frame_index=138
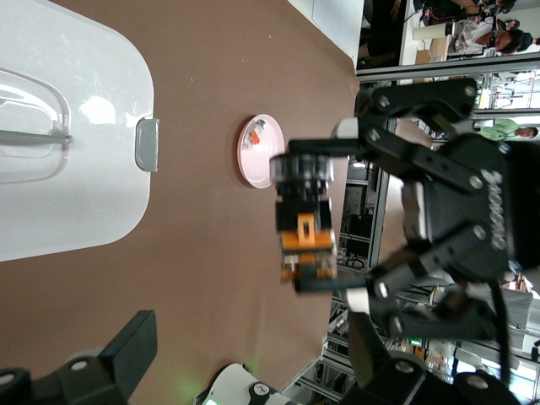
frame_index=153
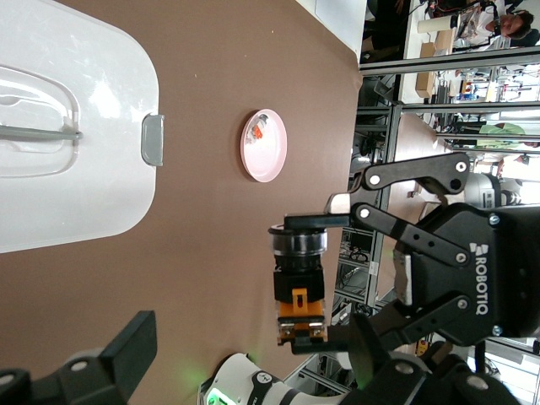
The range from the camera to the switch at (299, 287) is 7.4 inches.
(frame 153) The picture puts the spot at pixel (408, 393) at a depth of 3.6 inches.
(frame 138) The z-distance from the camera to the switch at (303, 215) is 7.3 inches.
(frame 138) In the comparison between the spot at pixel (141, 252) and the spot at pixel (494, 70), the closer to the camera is the spot at pixel (141, 252).
